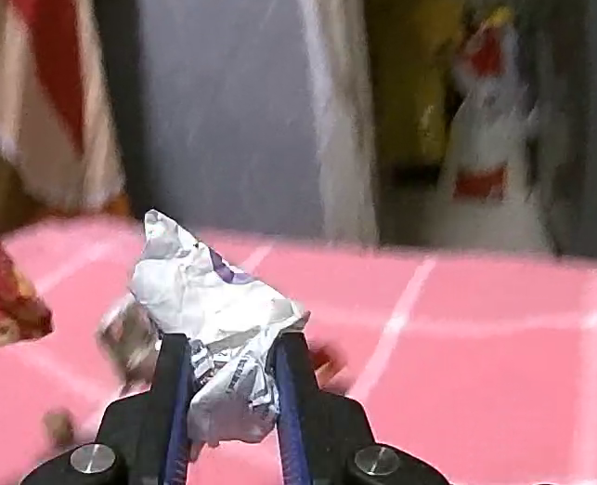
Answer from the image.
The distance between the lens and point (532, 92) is 142.9 cm.
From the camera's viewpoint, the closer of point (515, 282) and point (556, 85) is point (515, 282).
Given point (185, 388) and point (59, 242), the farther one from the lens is point (59, 242).
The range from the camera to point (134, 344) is 26.8 cm.
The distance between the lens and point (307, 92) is 65.4 cm.
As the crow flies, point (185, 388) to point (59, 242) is 33.8 cm.
